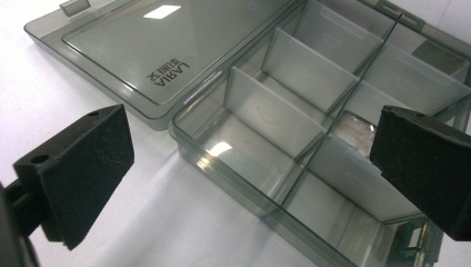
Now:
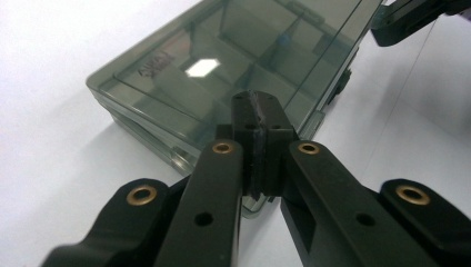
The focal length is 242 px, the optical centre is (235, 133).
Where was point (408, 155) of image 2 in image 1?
out of view
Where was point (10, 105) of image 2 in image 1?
hidden
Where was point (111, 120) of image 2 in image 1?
[179, 158]
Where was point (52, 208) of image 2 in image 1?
out of view
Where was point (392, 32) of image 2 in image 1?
moved
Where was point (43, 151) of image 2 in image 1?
hidden
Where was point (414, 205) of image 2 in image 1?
on the gripper
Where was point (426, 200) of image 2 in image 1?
on the gripper
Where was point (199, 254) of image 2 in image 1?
on the gripper
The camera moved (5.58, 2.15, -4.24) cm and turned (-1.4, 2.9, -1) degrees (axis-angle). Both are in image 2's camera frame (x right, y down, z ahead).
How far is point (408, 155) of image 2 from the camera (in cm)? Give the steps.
Match in image 1: out of view, so can't triangulate
Depth by eye ≈ 23.7 cm
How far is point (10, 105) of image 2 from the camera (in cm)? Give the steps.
Match in image 1: hidden, so can't triangulate
Depth by eye ≈ 18.1 cm
